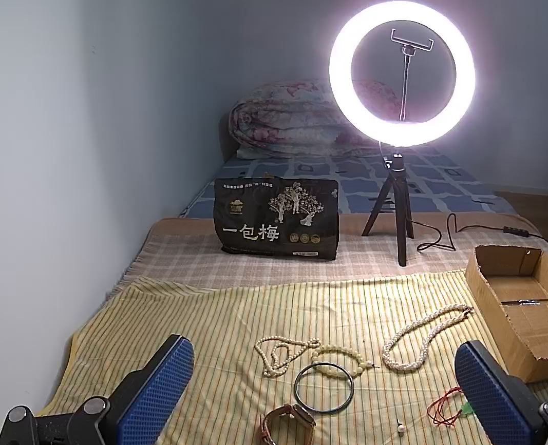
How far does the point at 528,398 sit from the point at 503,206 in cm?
97.5

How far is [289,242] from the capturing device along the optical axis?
58.1 centimetres

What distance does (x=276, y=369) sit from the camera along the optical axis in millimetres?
365

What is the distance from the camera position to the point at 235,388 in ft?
1.128

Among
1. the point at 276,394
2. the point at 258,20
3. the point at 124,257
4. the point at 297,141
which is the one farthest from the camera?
the point at 258,20

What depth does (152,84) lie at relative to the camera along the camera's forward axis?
27.08 inches

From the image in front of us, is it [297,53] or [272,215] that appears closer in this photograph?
[272,215]

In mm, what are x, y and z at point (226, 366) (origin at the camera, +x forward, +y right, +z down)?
(374, -65, 181)

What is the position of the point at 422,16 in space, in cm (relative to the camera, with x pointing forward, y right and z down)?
(39.3, 22.3, -34.5)

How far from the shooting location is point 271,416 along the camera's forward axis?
0.294 metres

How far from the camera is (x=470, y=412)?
26.0 cm

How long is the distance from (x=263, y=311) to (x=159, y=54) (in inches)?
26.72

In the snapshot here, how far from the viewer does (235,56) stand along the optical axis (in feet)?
4.881

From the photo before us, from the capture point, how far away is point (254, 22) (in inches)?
57.40

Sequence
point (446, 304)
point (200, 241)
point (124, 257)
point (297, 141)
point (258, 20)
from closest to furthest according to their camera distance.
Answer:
1. point (446, 304)
2. point (124, 257)
3. point (200, 241)
4. point (297, 141)
5. point (258, 20)

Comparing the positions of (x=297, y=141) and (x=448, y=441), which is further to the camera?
(x=297, y=141)

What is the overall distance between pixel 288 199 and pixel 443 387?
15.74 inches

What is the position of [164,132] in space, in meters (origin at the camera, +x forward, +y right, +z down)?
(0.783, -0.293, -0.238)

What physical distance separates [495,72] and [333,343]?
1946mm

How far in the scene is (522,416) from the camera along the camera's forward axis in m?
0.049

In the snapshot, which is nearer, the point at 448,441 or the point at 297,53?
the point at 448,441

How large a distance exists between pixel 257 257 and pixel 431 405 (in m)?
0.405

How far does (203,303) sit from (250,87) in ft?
4.676
